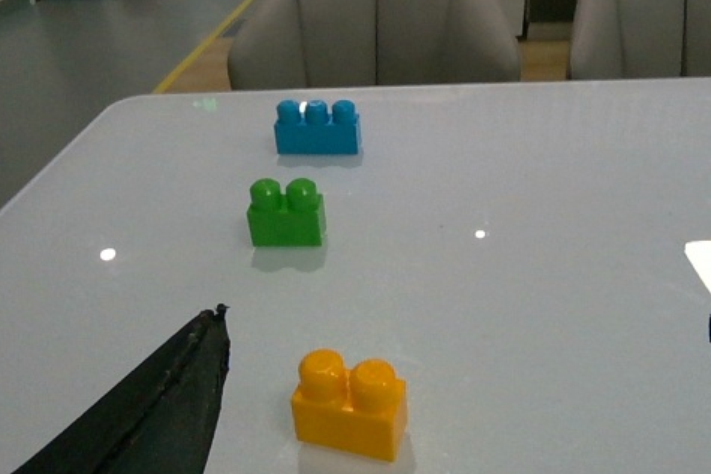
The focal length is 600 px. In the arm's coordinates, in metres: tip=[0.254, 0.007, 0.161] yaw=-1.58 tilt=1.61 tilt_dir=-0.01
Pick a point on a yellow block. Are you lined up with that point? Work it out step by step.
Yellow block: pixel (349, 402)
Where the gripper would land, going straight down: below the picture
Gap right in the picture ≈ -0.033 m
Gap up in the picture ≈ 0.170 m
Picture right, in the arm's axes = (cos(yaw), sin(yaw)) = (cos(-1.58), sin(-1.58)) = (-0.009, -1.000)
Picture up, in the arm's axes = (-sin(yaw), cos(yaw)) = (1.000, -0.009)
Move = gap right × picture right + gap up × picture up = -0.033 × (-0.009, -1.000) + 0.170 × (1.000, -0.009) = (0.170, 0.031) m
New position = tip + move = (0.254, 0.007) + (0.170, 0.031) = (0.424, 0.038) m
Length of the move = √(0.170² + 0.031²) = 0.173 m
Lined up (within 0.02 m)? 0.173 ≥ 0.02, so no
